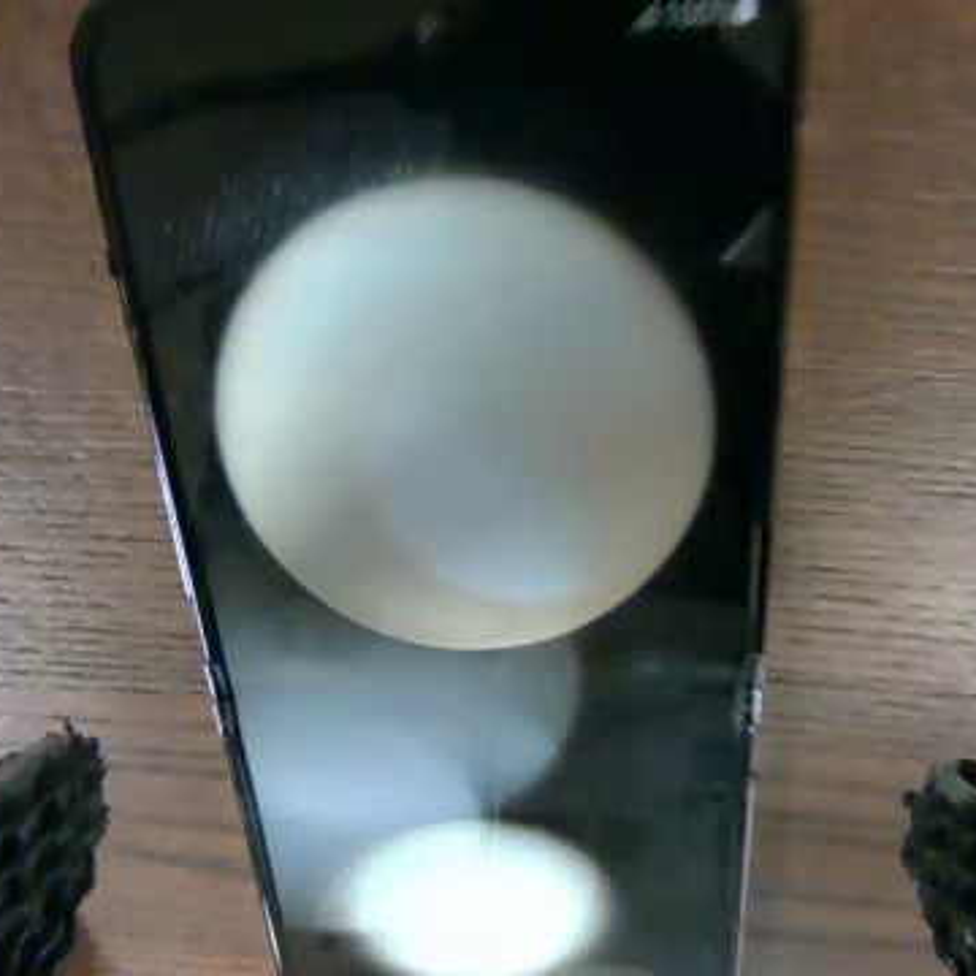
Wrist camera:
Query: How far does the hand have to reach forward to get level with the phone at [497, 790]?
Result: 22 mm from the fingertips.
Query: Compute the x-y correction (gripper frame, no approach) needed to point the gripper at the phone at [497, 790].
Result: Move the gripper 3 mm to the left and 20 mm down.
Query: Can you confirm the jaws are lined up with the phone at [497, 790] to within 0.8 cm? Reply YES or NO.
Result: NO
